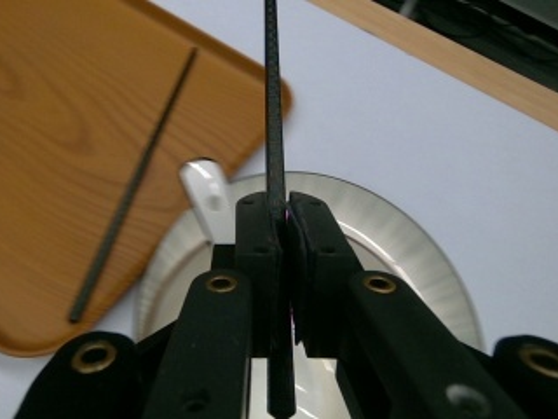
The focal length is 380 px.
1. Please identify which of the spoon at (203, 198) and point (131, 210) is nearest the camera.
spoon at (203, 198)
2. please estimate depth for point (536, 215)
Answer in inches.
12.1
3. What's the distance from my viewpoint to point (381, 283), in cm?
7.6
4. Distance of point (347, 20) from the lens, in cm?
42.2
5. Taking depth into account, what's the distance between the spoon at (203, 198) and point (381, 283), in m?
0.095
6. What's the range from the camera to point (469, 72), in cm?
42.3
